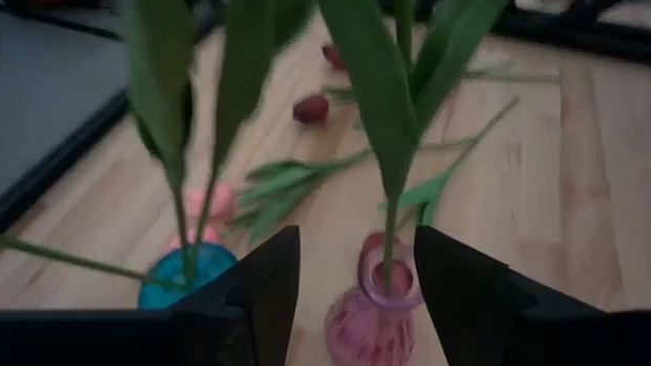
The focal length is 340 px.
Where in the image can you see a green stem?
(392, 227)

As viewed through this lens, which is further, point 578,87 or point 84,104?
point 84,104

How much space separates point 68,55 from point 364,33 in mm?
2443

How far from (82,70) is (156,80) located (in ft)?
7.34

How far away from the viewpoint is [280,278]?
3.11 inches

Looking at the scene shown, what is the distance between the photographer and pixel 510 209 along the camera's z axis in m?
0.35

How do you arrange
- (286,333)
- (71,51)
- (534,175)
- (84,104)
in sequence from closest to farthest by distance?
(286,333), (534,175), (84,104), (71,51)

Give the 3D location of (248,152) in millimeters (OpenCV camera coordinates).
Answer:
(-90, -35, 396)

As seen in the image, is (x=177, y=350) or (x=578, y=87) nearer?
(x=177, y=350)

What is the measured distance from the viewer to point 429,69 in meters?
0.10

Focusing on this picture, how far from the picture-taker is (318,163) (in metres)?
0.38

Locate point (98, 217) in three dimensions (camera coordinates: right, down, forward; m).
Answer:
(-0.234, 0.036, 0.348)

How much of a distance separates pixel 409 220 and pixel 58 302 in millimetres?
331

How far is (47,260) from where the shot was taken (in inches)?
12.66

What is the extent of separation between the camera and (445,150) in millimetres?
393

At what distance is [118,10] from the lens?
217.2 centimetres

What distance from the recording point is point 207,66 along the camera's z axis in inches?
19.47
